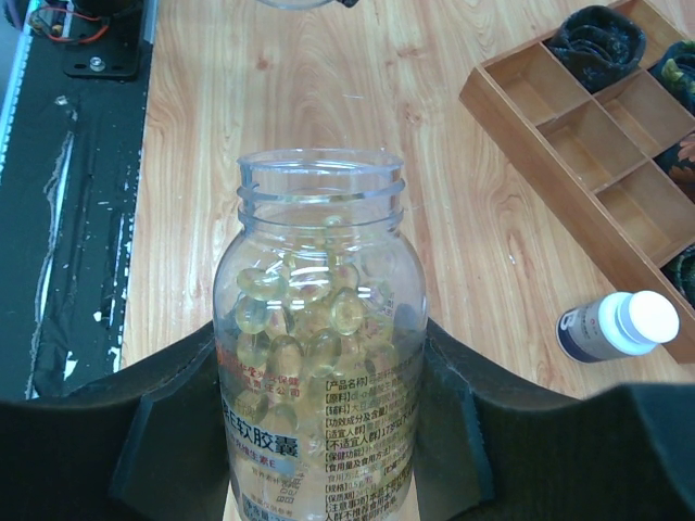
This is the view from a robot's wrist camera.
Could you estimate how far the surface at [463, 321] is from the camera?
38.1 centimetres
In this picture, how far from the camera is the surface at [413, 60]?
48.3 centimetres
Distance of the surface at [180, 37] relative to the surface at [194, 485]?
48.9 centimetres
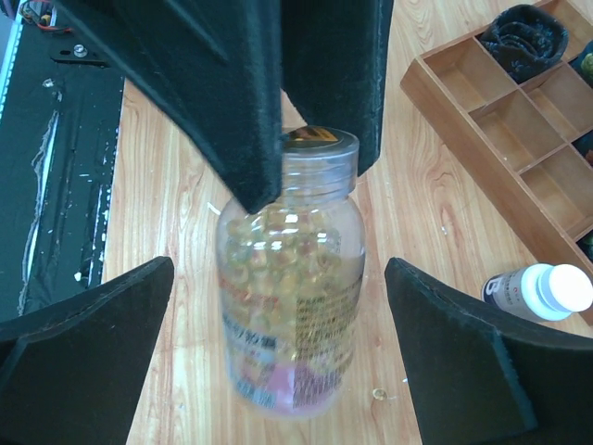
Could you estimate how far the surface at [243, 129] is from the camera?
8.1 centimetres
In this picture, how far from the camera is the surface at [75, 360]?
8.5 centimetres
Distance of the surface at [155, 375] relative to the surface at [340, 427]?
17.1 centimetres
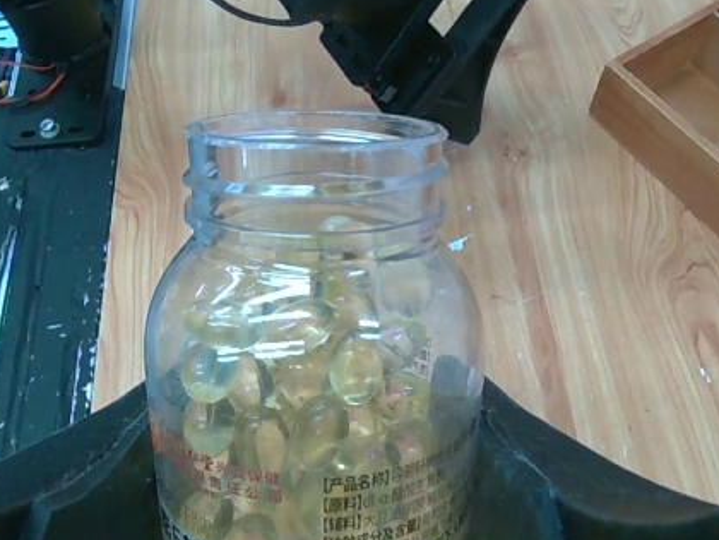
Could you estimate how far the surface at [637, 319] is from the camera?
39.2 centimetres
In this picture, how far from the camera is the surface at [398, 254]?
8.7 centimetres
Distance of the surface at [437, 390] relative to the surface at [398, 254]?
1.9 centimetres
